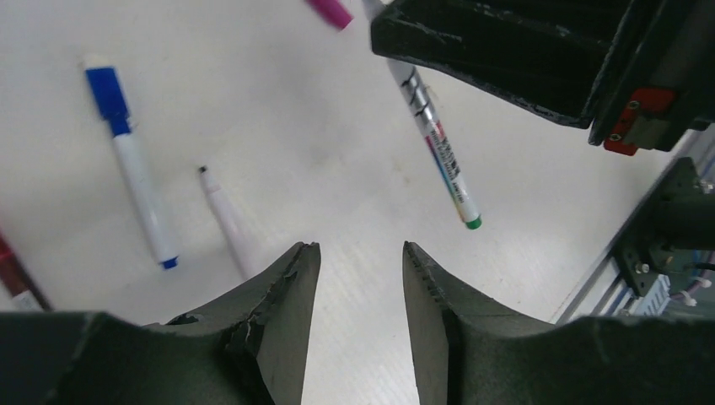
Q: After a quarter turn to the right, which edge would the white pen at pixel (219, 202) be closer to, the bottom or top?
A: top
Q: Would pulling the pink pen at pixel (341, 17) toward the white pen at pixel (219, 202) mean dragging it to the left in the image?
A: yes
